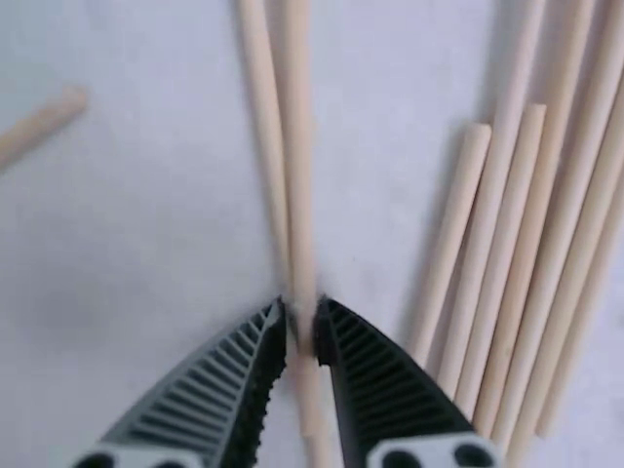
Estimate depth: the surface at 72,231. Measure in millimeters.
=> 115 millimeters
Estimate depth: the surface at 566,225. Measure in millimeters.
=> 112 millimeters
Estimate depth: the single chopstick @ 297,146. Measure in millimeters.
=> 107 millimeters
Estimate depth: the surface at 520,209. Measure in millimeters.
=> 111 millimeters
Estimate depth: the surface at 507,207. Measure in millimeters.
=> 111 millimeters
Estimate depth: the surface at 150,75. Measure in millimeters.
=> 101 millimeters
